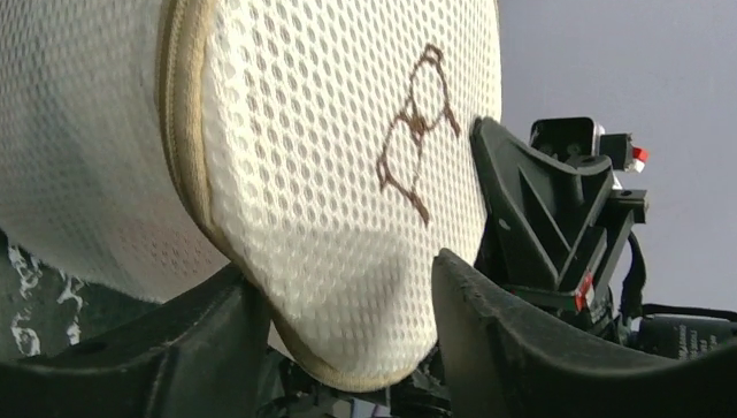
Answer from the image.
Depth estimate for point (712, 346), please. about 0.254 m
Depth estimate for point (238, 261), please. about 0.110 m
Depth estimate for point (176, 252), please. about 0.138 m
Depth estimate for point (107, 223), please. about 0.143 m
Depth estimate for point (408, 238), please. about 0.158 m
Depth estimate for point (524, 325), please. about 0.088 m
